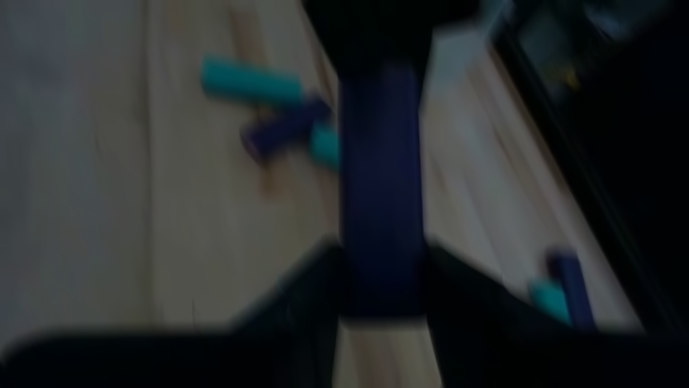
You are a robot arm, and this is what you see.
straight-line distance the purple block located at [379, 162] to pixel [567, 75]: 243.8 centimeters
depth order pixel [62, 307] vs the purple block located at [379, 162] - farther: pixel [62, 307]
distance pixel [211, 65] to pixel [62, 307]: 18.7 centimeters
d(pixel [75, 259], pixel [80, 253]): 0.4 centimeters
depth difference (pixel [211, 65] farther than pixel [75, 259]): 7.4 centimeters
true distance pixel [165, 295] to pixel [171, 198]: 6.3 centimeters
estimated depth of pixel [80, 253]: 19.9 centimeters
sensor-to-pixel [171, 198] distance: 22.9 centimeters
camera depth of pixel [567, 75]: 204.1 centimeters
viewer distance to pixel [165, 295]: 20.3 centimeters
